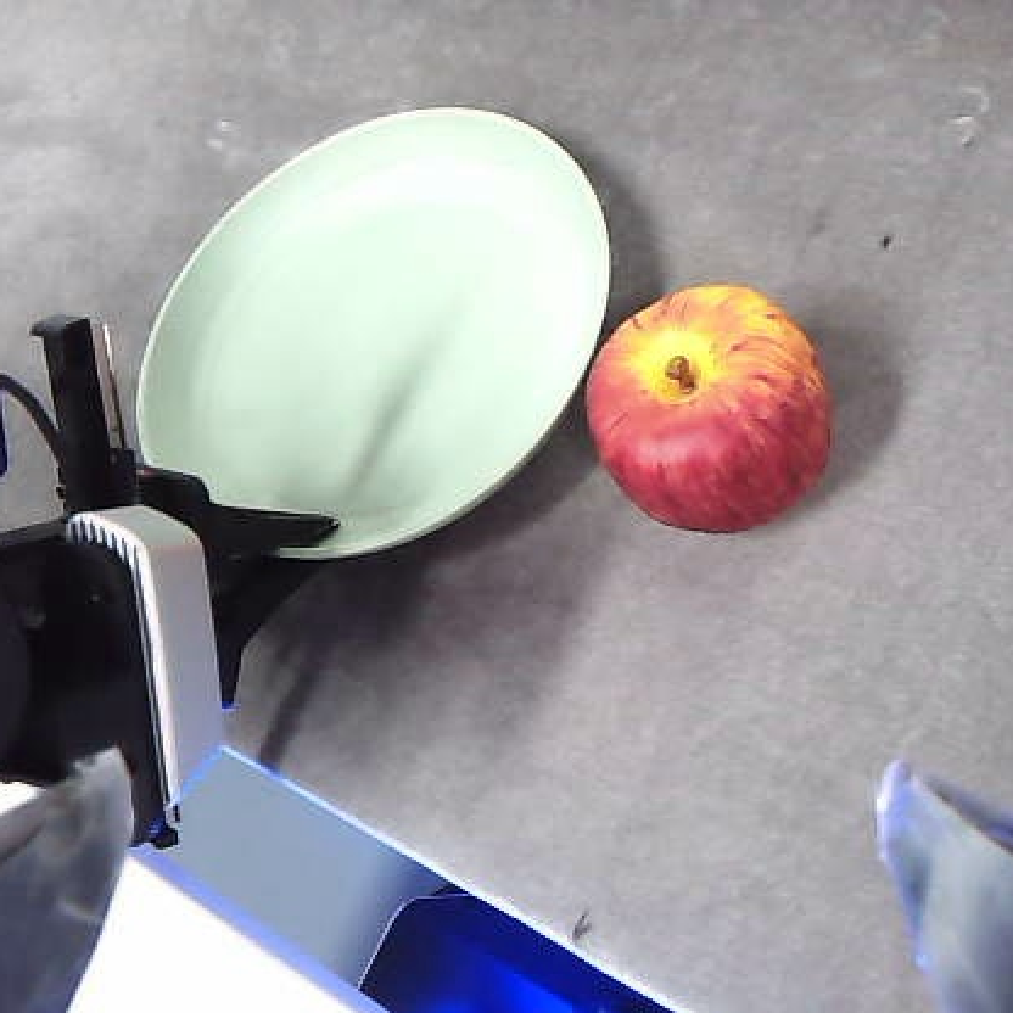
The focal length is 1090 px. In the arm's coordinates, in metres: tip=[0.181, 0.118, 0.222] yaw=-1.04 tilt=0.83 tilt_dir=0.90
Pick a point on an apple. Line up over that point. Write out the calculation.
Apple: pixel (712, 405)
Spot straight below the gripper: (775, 940)
Offset right in the image ≈ 0.003 m
Offset up in the image ≈ 0.138 m
Image right, in the arm's axes = (cos(yaw), sin(yaw)) = (cos(-1.04), sin(-1.04)) = (0.506, -0.862)
Image up, in the arm's axes = (-sin(yaw), cos(yaw)) = (0.862, 0.506)
Move = offset right · image right + offset up · image up = 0.003 · (0.506, -0.862) + 0.138 · (0.862, 0.506) = (0.120, 0.067) m
New position = tip + move = (0.181, 0.118) + (0.120, 0.067) = (0.301, 0.185) m
Distance to move = √(0.120² + 0.067²) = 0.137 m
Lined up before the move (within 0.02 m)? 0.137 ≥ 0.02, so no
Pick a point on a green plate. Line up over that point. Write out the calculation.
Green plate: pixel (385, 320)
Spot straight below the gripper: (775, 940)
Offset right in the image ≈ -0.138 m
Offset up in the image ≈ 0.245 m
Image right, in the arm's axes = (cos(yaw), sin(yaw)) = (cos(-1.04), sin(-1.04)) = (0.506, -0.862)
Image up, in the arm's axes = (-sin(yaw), cos(yaw)) = (0.862, 0.506)
Move = offset right · image right + offset up · image up = -0.138 · (0.506, -0.862) + 0.245 · (0.862, 0.506) = (0.141, 0.243) m
New position = tip + move = (0.181, 0.118) + (0.141, 0.243) = (0.322, 0.361) m
Distance to move = √(0.141² + 0.243²) = 0.281 m
Lined up before the move (within 0.02 m)? 0.281 ≥ 0.02, so no
